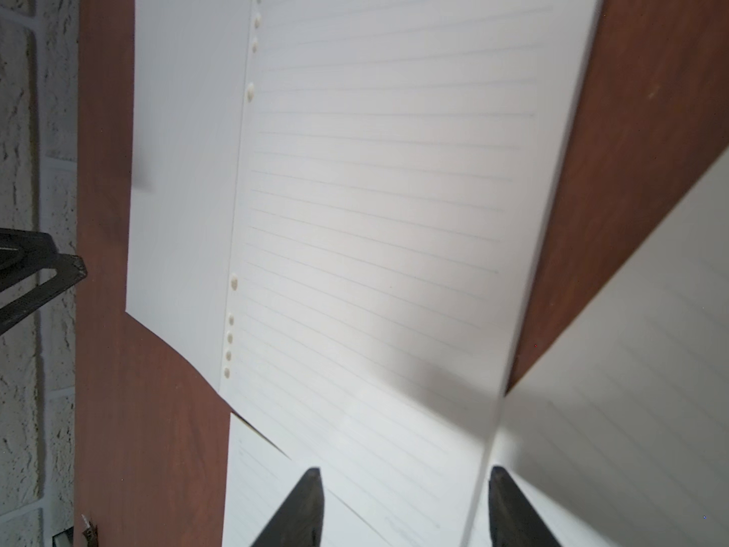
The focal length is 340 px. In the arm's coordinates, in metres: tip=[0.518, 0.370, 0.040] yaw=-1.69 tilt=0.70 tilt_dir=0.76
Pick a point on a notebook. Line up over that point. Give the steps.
Notebook: pixel (385, 209)
Where the gripper would land: (450, 459)
Gap right in the image ≈ -0.025 m
Gap up in the image ≈ 0.080 m
Image right, in the arm's axes = (cos(yaw), sin(yaw)) = (cos(-1.69), sin(-1.69)) = (-0.119, -0.993)
Image up, in the arm's axes = (-sin(yaw), cos(yaw)) = (0.993, -0.119)
Move = gap right × image right + gap up × image up = -0.025 × (-0.119, -0.993) + 0.080 × (0.993, -0.119) = (0.082, 0.015) m
Target = tip + move = (0.518, 0.370) + (0.082, 0.015) = (0.600, 0.385) m
Distance to move = √(0.082² + 0.015²) = 0.083 m
Already lined up (within 0.02 m)? 0.083 ≥ 0.02, so no
